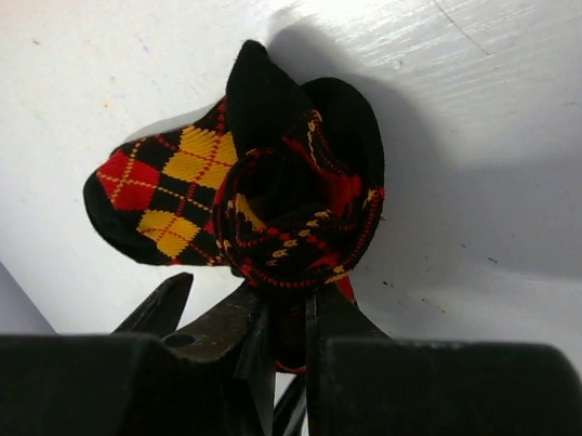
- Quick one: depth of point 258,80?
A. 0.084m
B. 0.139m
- B
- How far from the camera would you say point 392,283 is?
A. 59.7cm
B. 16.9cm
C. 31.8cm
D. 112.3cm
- B
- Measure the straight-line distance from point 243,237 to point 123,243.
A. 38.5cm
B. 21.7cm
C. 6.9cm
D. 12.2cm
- D
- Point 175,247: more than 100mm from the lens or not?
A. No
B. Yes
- B
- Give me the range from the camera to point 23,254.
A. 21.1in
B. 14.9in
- A
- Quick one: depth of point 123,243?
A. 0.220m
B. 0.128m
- A
